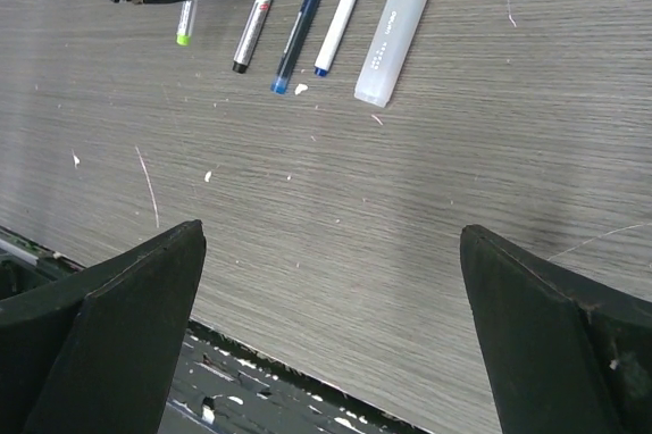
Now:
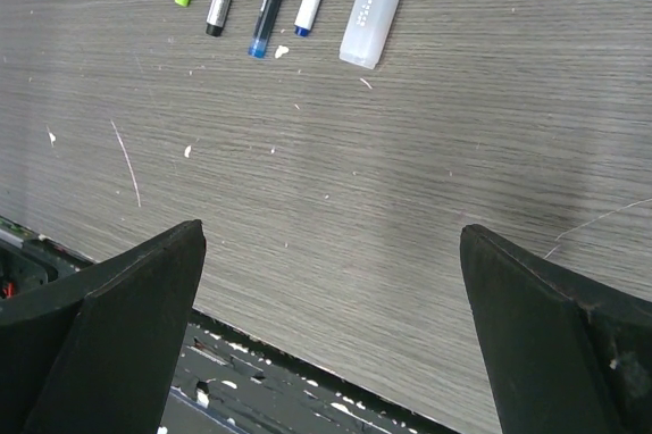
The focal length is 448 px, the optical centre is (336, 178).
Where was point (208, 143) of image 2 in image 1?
[228, 169]
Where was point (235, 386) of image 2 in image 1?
[241, 402]
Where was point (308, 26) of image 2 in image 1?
[326, 67]
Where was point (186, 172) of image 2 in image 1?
[205, 195]
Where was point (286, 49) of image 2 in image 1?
[305, 87]
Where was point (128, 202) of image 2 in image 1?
[147, 223]
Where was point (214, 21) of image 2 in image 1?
[240, 59]
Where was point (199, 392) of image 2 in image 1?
[205, 408]
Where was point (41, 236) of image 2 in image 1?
[56, 254]
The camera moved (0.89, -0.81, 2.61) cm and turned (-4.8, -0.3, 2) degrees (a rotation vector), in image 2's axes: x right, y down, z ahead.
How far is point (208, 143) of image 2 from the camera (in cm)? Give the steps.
Same point in image 1: (228, 169)
Lens distortion: small
With the camera's turn undone = (228, 169) rotated by (4.8, 0.3, -2) degrees = (229, 135)
Parallax in x = 229 - 208 = 21 px
Pixels from centre = 229 - 336 = -107 px
Depth = (focal length · move right - pixels from centre · move ahead) / parallax = (448 · 0.89 - (-107) · 2.61) / 21 = (398.72 - (-279.27)) / 21 = 677.99 / 21 = 32.3 cm
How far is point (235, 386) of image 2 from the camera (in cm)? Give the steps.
Same point in image 1: (241, 402)
Lens distortion: small
With the camera's turn undone = (241, 402) rotated by (4.8, 0.3, -2) degrees = (254, 360)
Parallax in y = 360 - 386 = -26 px
Pixels from centre = 360 - 178 = 182 px
Depth = (focal length · move down - pixels from centre · move ahead) / parallax = (448 · (-0.81) - 182 · 2.61) / (-26) = (-362.88 - 475.02) / (-26) = -837.9 / (-26) = 32.2 cm
